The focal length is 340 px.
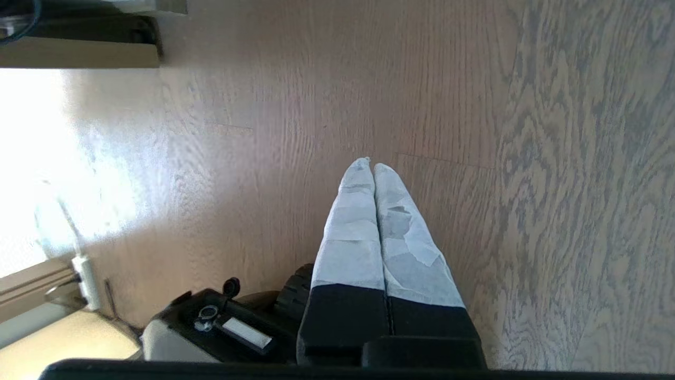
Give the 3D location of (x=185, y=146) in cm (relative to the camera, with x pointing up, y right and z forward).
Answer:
(9.4, -32.4, 70.8)

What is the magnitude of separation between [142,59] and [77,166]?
0.627 m

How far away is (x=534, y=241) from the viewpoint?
1.304 feet

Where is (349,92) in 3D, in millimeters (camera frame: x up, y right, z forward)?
(137, 13, 469)

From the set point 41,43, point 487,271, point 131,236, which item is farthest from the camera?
point 131,236

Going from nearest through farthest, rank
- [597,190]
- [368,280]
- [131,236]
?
[368,280]
[597,190]
[131,236]

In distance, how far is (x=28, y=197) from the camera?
4.521 ft

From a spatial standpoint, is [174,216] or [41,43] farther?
[174,216]

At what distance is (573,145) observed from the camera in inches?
13.79

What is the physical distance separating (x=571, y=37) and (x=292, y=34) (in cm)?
34.4

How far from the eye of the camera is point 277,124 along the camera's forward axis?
0.556m

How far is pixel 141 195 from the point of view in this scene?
2.858 feet

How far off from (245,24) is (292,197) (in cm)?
28.4

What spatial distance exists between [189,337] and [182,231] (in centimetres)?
47.2

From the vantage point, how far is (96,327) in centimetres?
122.3

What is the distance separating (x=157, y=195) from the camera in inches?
32.49

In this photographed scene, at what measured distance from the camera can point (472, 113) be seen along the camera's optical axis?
1.290 ft

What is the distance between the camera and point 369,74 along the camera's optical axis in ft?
1.464

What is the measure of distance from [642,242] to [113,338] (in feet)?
4.822

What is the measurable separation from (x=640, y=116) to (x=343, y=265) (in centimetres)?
37.3

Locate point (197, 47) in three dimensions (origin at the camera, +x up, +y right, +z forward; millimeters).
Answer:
(257, -255, 602)

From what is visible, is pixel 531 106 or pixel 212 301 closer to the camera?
pixel 531 106

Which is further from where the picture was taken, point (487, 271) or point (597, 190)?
point (487, 271)
